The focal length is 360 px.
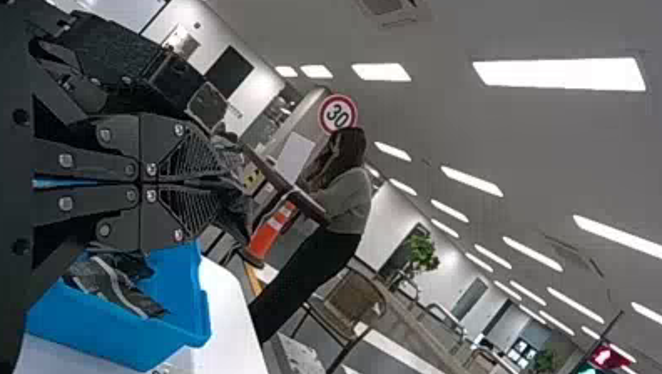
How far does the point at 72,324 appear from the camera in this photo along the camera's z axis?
34.1cm

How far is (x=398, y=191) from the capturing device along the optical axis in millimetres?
7428

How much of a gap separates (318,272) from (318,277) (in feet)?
0.111

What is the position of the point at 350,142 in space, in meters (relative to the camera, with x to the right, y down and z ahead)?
(0.123, -0.283, 2.311)

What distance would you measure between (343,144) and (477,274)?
21.994 feet

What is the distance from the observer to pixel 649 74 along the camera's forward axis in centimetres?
200.6

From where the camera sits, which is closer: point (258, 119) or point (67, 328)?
point (67, 328)

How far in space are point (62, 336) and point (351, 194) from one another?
182.6cm

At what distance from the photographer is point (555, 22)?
215.1 centimetres

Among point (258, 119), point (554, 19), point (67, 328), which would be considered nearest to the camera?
point (67, 328)

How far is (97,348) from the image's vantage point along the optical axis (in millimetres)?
363

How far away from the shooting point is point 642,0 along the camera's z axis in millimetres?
1727

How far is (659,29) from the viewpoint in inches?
69.96

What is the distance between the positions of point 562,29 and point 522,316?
707.2 cm

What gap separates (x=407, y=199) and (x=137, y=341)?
732.8 centimetres

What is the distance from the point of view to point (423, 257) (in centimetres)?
652.4

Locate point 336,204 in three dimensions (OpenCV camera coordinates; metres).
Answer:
(0.035, 0.101, 2.116)

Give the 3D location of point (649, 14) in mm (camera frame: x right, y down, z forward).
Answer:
(1584, -862, 1755)

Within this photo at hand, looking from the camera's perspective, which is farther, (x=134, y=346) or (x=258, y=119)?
(x=258, y=119)

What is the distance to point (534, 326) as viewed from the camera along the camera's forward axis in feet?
24.297

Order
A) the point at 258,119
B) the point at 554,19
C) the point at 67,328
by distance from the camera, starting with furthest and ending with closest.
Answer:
the point at 258,119 → the point at 554,19 → the point at 67,328

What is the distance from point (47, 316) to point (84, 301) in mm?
35
